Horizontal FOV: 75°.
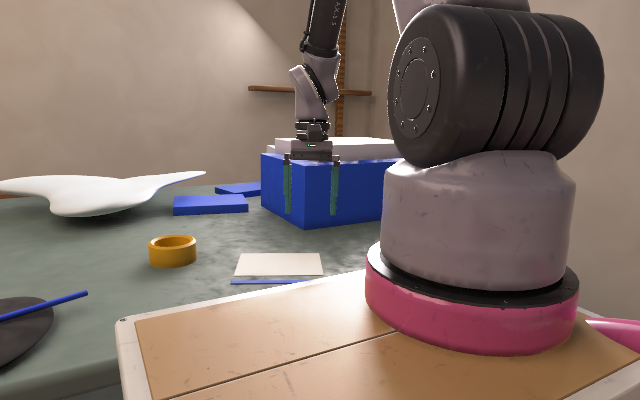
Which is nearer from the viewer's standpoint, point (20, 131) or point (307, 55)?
point (307, 55)

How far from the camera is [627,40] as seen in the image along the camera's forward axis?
203.4cm

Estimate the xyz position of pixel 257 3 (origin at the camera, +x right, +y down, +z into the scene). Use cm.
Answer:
(-48.2, -151.6, 322.1)

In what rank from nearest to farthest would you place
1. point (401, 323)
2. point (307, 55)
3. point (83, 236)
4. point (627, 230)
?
point (401, 323) < point (307, 55) < point (83, 236) < point (627, 230)

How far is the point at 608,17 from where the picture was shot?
209.8cm

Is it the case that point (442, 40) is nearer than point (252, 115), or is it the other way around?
point (442, 40)

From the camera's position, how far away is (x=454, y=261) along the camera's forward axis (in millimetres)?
306

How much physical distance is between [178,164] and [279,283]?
245.1cm

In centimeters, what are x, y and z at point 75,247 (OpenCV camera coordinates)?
(-69.9, 13.6, 119.4)

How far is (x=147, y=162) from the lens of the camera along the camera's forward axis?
3.062 m

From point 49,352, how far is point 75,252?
52.9 centimetres

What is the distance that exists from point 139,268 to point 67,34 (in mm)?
2352

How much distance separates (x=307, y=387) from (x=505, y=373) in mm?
134

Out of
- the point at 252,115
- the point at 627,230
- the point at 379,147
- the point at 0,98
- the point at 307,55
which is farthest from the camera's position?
the point at 252,115

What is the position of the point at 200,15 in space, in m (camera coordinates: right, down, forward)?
(-0.870, -1.344, 3.040)

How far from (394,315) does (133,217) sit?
1.405 m

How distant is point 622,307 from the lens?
7.065 feet

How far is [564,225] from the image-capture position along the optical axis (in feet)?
1.016

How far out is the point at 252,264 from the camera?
1088 mm

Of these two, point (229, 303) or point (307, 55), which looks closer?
point (229, 303)

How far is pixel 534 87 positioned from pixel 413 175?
4.01 inches

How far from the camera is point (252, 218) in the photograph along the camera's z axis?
155.0cm

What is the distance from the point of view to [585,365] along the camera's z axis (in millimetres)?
293
